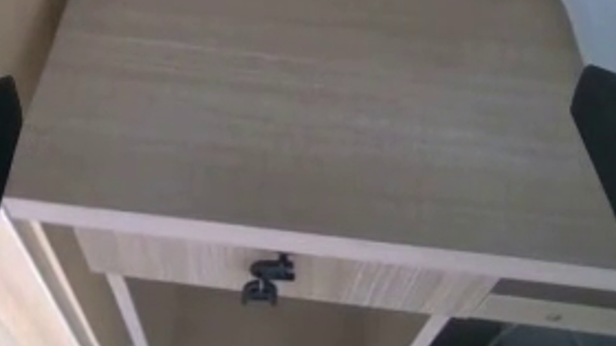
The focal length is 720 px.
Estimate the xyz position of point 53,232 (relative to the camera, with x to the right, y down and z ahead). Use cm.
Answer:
(-22.0, 5.2, 60.8)

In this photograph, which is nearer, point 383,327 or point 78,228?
point 78,228

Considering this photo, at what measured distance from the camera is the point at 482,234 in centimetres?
43.0

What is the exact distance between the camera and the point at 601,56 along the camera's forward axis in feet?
1.512

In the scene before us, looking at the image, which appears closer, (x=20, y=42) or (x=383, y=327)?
(x=20, y=42)

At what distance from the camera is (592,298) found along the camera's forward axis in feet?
1.718

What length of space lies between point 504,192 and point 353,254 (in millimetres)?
97

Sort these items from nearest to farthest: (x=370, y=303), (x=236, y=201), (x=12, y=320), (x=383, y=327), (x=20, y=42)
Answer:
(x=236, y=201), (x=20, y=42), (x=370, y=303), (x=12, y=320), (x=383, y=327)

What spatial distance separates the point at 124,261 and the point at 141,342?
0.262 metres

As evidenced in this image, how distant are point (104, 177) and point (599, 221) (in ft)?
0.945

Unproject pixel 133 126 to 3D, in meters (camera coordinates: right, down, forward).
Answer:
(-0.110, -0.028, 0.441)

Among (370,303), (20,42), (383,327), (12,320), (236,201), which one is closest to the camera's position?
(236,201)

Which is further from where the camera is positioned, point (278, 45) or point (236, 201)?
point (278, 45)

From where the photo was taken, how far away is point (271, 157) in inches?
17.35

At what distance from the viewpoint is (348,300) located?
541 millimetres

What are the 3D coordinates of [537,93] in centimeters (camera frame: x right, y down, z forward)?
(14.5, -5.1, 48.9)

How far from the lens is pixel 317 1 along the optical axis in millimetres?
509

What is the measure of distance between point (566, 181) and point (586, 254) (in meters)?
0.047

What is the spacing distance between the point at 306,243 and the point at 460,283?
132 mm

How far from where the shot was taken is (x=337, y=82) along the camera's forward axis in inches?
18.71

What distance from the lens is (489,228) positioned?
1.422ft

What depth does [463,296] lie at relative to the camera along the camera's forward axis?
1.720 ft

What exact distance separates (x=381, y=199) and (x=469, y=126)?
3.17 inches
